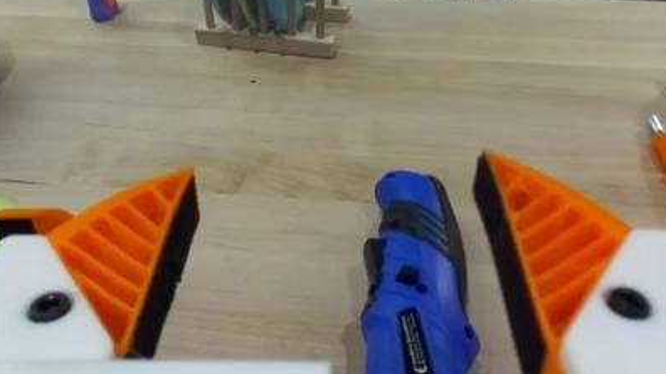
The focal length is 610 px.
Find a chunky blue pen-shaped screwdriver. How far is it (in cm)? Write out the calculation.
Pixel: (417, 295)
Edges: (364, 308), (466, 310)
Span in pixels = √((466 - 364)² + (310 - 308)²) = 102 px
Physical span ≈ 5.0 cm
Depth = focal length × physical span / span in pixels = 610 × 5.0 / 102 = 29.9 cm
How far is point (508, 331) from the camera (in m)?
0.33
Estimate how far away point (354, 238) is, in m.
0.38
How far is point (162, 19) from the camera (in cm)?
60.3
